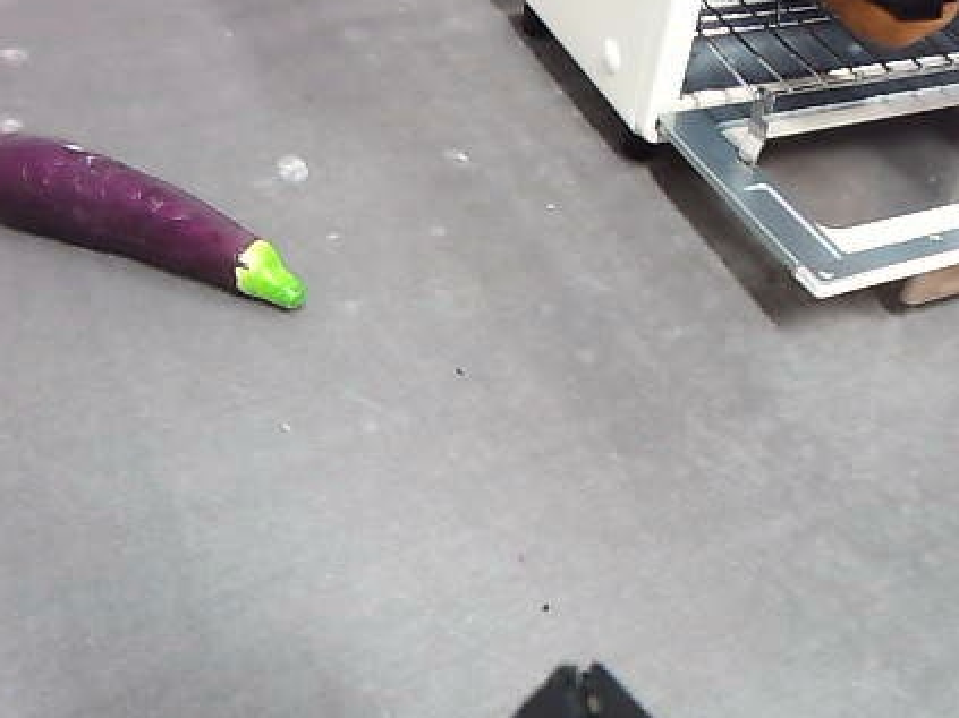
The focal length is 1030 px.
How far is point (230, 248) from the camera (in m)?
0.475
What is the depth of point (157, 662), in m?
0.373
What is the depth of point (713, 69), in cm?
60.9
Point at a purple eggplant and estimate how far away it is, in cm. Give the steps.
Position in the image: (55, 189)
Edge pixels: (126, 254), (149, 178)
Span in the image = sqrt((149 - 126)**2 + (254 - 178)**2) = 79 px
Physical span ~ 3.7 cm
Depth = focal length * physical span / span in the image = 1030 * 3.7 / 79 = 48.2 cm
